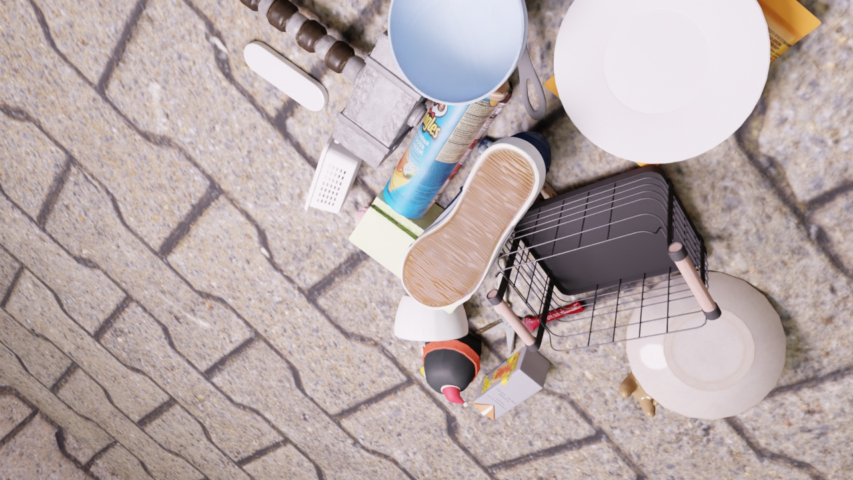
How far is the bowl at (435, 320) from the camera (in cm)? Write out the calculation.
Edges: (395, 317), (468, 328)
True size ≈ 11.6 cm
Size in the image = √((468 − 395)² + (328 − 317)²) = 74 px
Focal length ≈ 610 px
Distance = focal length × true size / size in the image = 610 × 11.6 / 74 = 95.6 cm
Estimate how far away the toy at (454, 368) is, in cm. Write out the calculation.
Edges: (461, 337), (461, 404)
True size ≈ 10.9 cm
Size in the image = 404 − 337 = 67 px
Distance = focal length × true size / size in the image = 610 × 10.9 / 67 = 99.2 cm
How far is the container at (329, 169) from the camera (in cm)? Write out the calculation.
Edges: (332, 136), (305, 210)
True size ≈ 11.3 cm
Size in the image = √((332 − 305)² + (210 − 136)²) = 79 px
Distance = focal length × true size / size in the image = 610 × 11.3 / 79 = 87.3 cm
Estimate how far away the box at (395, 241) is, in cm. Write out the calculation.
Edges: (435, 202), (393, 273)
True size ≈ 11.7 cm
Size in the image = √((435 − 393)² + (273 − 202)²) = 82 px
Distance = focal length × true size / size in the image = 610 × 11.7 / 82 = 87.0 cm
